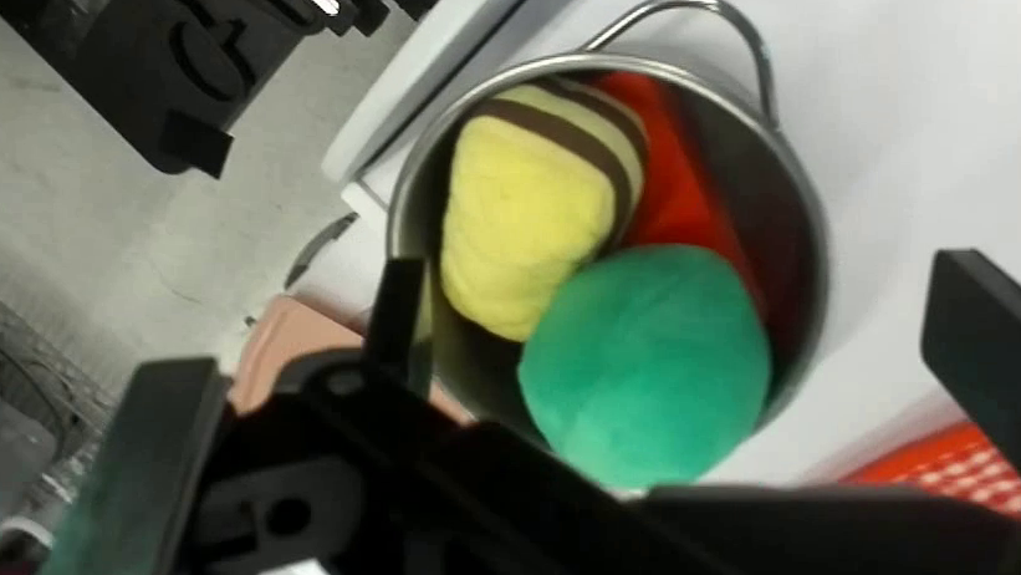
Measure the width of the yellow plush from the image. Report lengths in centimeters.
Something like 4.6cm.
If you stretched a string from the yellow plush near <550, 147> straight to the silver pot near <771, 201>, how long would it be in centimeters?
Somewhere around 6.9cm.
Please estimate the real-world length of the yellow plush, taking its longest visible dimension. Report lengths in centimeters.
Approximately 7.8cm.
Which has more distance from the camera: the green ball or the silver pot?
The silver pot lies farther out.
